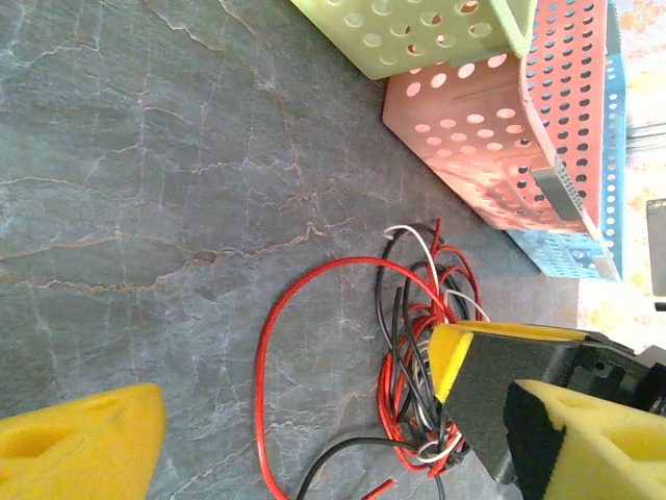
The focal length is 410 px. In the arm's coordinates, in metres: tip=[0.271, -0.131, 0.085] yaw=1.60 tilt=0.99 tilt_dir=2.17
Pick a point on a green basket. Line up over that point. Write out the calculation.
Green basket: at (389, 36)
Going straight down, the gripper lands at: (164, 357)
Offset right in the picture: about 0.092 m
Offset up in the picture: about 0.135 m
Picture right, in the arm's axes = (cos(yaw), sin(yaw)) = (cos(1.60), sin(1.60)) = (-0.029, 1.000)
Picture up, in the arm's axes = (-sin(yaw), cos(yaw)) = (-1.000, -0.029)
Move = offset right * picture right + offset up * picture up = 0.092 * (-0.029, 1.000) + 0.135 * (-1.000, -0.029) = (-0.138, 0.088) m
Goal = tip + move = (0.271, -0.131) + (-0.138, 0.088) = (0.133, -0.043) m
Distance to move = sqrt((-0.138)^2 + 0.088^2) = 0.164 m
Lined up before the move (within 0.02 m)? 0.164 >= 0.02, so no
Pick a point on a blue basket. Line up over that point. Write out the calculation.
Blue basket: at (565, 255)
Going straight down, the gripper lands at: (164, 357)
Offset right in the picture: about 0.405 m
Offset up in the picture: about 0.031 m
Picture right, in the arm's axes = (cos(yaw), sin(yaw)) = (cos(1.60), sin(1.60)) = (-0.029, 1.000)
Picture up, in the arm's axes = (-sin(yaw), cos(yaw)) = (-1.000, -0.029)
Move = offset right * picture right + offset up * picture up = 0.405 * (-0.029, 1.000) + 0.031 * (-1.000, -0.029) = (-0.043, 0.404) m
Goal = tip + move = (0.271, -0.131) + (-0.043, 0.404) = (0.228, 0.273) m
Distance to move = sqrt((-0.043)^2 + 0.404^2) = 0.406 m
Lined up before the move (within 0.02 m)? 0.406 >= 0.02, so no
